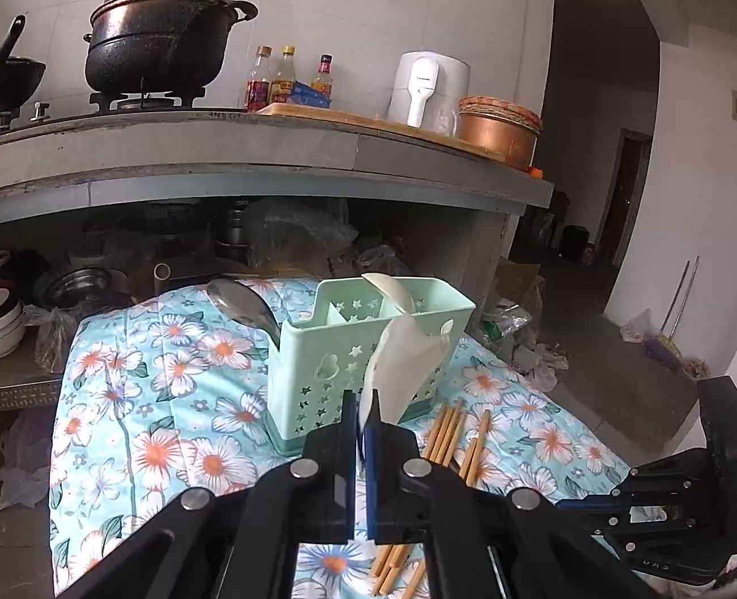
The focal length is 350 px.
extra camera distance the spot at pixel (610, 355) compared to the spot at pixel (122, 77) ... 55.7 inches.
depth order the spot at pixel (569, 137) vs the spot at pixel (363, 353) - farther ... The spot at pixel (569, 137).
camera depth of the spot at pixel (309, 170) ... 17.7 inches.
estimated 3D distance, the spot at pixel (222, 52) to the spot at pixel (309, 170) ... 12.8 inches.
